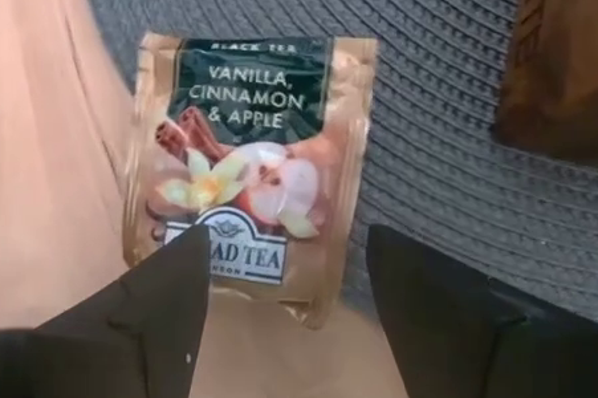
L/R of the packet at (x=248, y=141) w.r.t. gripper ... Left
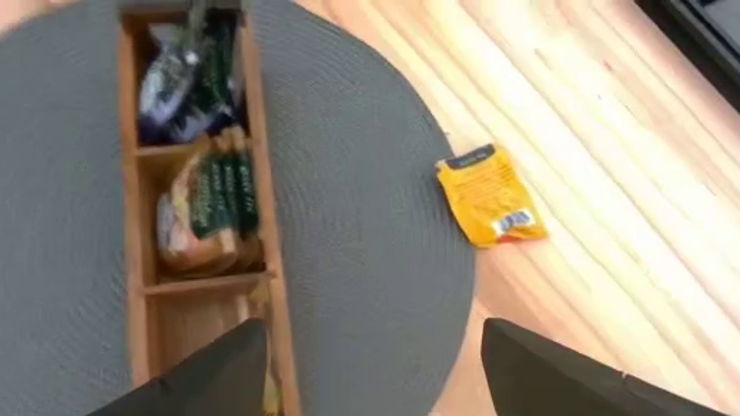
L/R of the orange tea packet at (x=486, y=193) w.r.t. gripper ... Right
